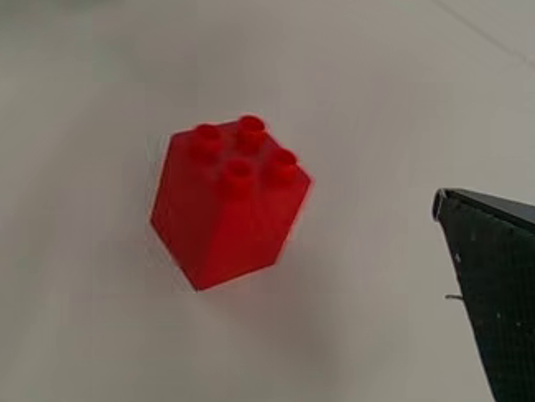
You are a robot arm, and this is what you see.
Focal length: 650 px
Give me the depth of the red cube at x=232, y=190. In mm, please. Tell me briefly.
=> The red cube at x=232, y=190 appears at a camera distance of 174 mm.
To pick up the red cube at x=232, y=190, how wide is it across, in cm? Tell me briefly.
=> The breadth of the red cube at x=232, y=190 is about 4.8 cm.
